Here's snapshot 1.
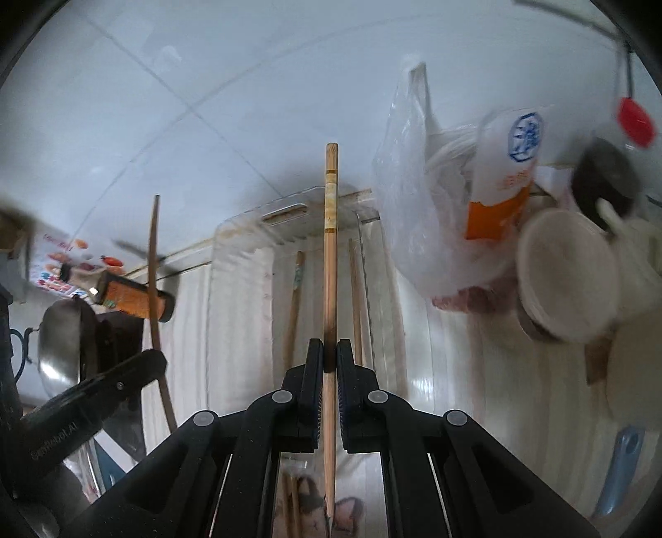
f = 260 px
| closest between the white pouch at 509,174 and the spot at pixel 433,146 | white pouch at 509,174 |
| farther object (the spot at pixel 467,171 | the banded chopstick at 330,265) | spot at pixel 467,171 |
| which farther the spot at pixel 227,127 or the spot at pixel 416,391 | spot at pixel 416,391 |
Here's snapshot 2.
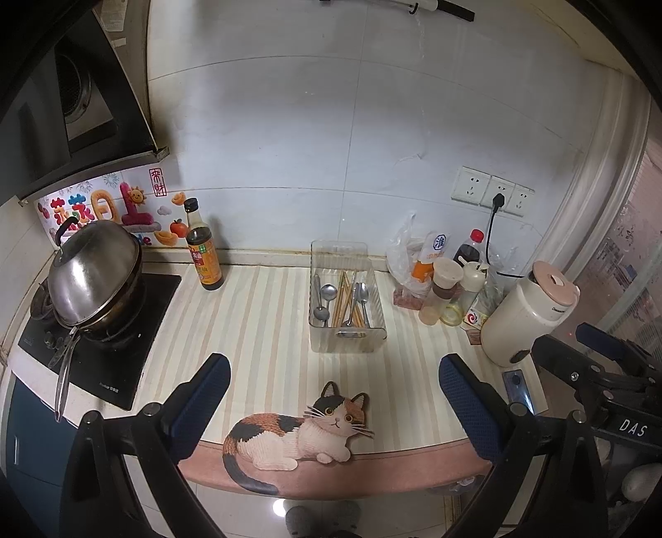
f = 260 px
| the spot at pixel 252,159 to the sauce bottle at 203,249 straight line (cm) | 22.7 |
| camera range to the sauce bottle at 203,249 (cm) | 51.8 |
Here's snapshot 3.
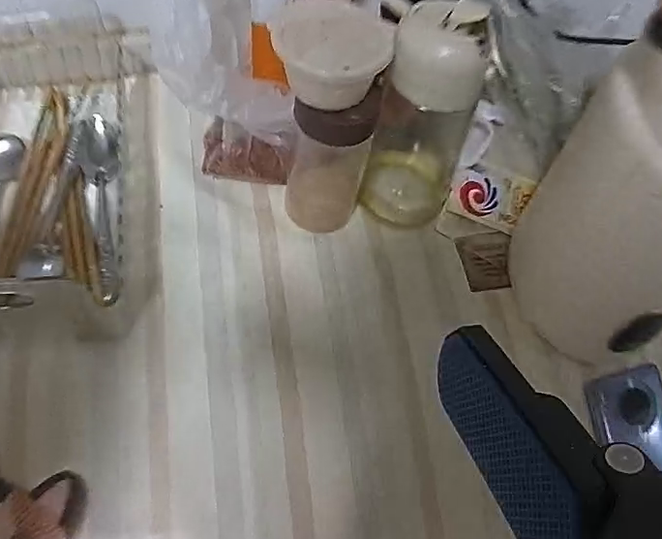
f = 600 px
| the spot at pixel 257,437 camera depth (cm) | 37.6 |
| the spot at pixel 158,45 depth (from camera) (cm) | 38.1 |
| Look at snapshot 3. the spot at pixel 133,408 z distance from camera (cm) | 37.1 |
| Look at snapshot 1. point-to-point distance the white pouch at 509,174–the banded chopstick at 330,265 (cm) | 14.4 |
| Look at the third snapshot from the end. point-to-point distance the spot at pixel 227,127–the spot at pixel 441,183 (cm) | 17.9 |
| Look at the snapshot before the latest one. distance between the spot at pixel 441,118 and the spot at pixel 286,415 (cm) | 66.6 |
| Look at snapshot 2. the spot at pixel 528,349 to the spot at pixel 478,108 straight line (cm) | 55.0 |
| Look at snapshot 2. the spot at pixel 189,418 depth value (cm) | 6.6 |
